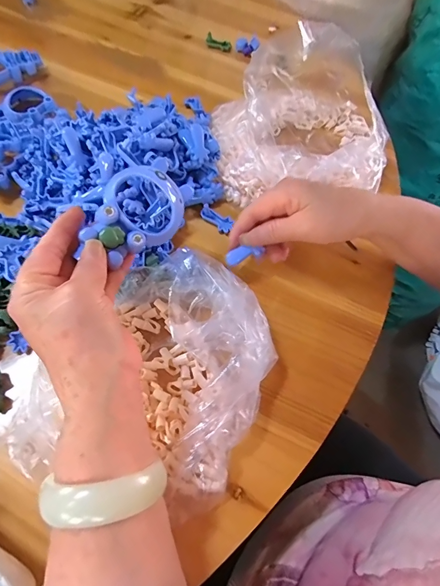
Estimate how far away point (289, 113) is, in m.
0.347
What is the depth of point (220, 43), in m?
0.526
